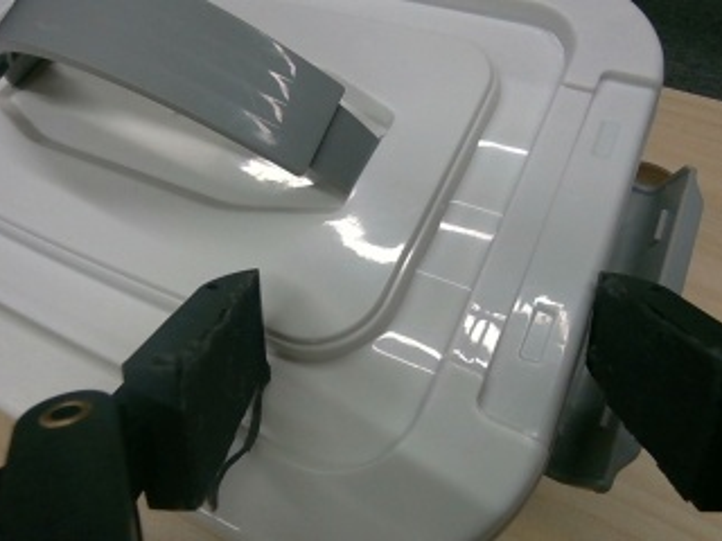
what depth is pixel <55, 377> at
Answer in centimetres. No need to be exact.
11
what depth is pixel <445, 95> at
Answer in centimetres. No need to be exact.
15
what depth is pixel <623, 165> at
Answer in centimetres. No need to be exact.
11
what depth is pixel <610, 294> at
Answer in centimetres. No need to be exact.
9
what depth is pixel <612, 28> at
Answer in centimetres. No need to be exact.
15
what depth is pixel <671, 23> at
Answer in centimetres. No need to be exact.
115
